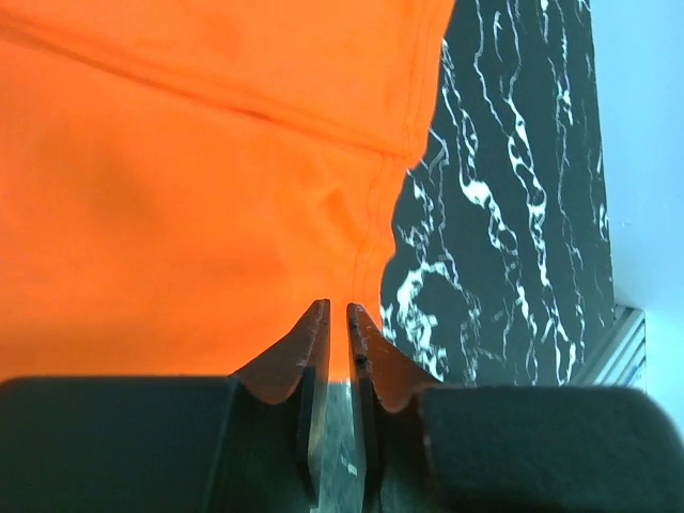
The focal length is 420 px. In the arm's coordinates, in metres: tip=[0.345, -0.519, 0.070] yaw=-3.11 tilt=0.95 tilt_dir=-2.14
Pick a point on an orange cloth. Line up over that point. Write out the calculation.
Orange cloth: pixel (207, 155)
Going straight down, the gripper lands at: (278, 294)
Gap right in the image ~ -0.031 m
Gap up in the image ~ 0.057 m
Image right, in the arm's axes = (cos(yaw), sin(yaw)) = (cos(-3.11), sin(-3.11)) = (-1.000, -0.032)
Image up, in the arm's axes = (-sin(yaw), cos(yaw)) = (0.032, -1.000)
Move = gap right * image right + gap up * image up = -0.031 * (-1.000, -0.032) + 0.057 * (0.032, -1.000) = (0.033, -0.056) m
Target = tip + move = (0.345, -0.519) + (0.033, -0.056) = (0.378, -0.575) m
Distance to move = sqrt(0.033**2 + (-0.056)**2) = 0.065 m
Lined up before moving (within 0.02 m)? 0.065 >= 0.02, so no
